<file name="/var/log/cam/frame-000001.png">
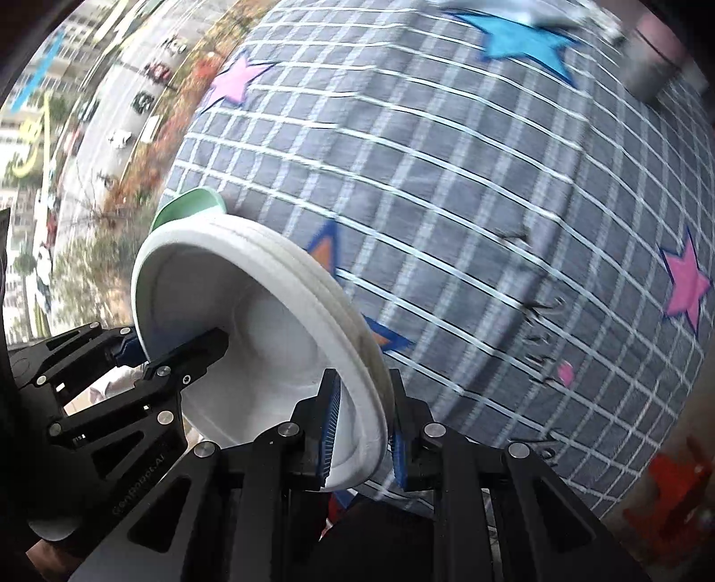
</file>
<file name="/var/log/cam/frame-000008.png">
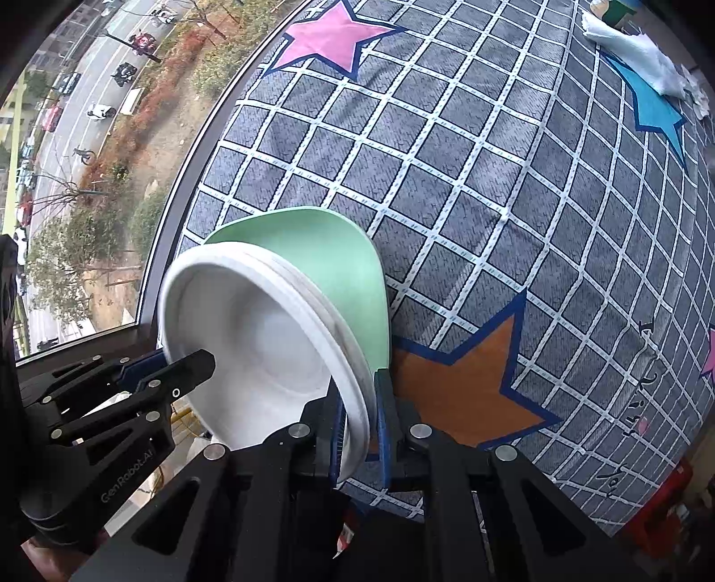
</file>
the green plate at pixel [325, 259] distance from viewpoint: 6.6 in
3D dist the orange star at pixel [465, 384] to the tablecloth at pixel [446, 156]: 6.5 in
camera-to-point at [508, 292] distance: 6.8 in
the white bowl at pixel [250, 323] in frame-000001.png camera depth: 5.4 in
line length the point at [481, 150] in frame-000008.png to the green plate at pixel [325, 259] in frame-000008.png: 5.3 in
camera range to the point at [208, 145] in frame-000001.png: 10.3 in
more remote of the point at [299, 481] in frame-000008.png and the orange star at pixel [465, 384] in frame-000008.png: the orange star at pixel [465, 384] in frame-000008.png
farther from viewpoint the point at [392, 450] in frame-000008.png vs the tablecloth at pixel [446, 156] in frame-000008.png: the tablecloth at pixel [446, 156] in frame-000008.png
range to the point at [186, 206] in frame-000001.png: 9.7 in
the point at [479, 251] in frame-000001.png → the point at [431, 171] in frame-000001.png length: 3.1 in
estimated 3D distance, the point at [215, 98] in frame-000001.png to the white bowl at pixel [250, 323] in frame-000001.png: 13.3 in
